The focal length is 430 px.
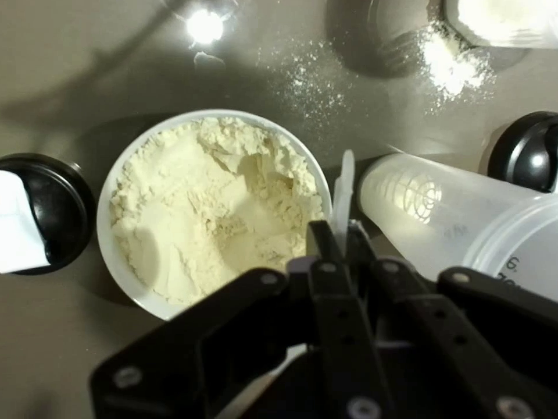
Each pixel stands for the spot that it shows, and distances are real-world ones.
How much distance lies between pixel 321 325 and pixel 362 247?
0.056 metres

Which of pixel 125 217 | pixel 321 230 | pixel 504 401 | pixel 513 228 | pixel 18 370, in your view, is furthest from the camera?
pixel 18 370

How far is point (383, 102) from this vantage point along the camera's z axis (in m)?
0.365

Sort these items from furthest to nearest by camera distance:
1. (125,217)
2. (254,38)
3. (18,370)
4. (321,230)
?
(18,370)
(254,38)
(125,217)
(321,230)

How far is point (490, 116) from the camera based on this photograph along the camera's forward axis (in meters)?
0.390

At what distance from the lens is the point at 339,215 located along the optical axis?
171 millimetres

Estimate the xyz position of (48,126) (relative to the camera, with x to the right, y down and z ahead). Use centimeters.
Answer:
(-17.4, -6.3, 31.5)

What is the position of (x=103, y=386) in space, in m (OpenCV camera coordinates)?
(-0.033, 0.034, 0.080)

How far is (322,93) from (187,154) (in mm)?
127

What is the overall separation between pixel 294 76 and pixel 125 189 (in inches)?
6.30

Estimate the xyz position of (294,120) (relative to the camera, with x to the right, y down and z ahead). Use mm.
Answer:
(13, -73, 353)

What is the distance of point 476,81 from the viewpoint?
377 millimetres

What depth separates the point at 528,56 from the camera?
1.246ft

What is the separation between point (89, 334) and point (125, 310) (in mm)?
39

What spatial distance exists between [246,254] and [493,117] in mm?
253

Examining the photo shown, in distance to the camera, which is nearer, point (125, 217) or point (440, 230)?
point (440, 230)

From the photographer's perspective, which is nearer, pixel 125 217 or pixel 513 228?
pixel 513 228

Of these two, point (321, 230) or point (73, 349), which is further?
point (73, 349)

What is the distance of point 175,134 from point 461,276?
0.683 feet

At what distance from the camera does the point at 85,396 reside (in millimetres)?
76

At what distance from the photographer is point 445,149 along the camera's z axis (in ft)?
1.284

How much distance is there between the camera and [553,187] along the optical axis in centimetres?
38.1

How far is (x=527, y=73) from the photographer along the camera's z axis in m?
0.385
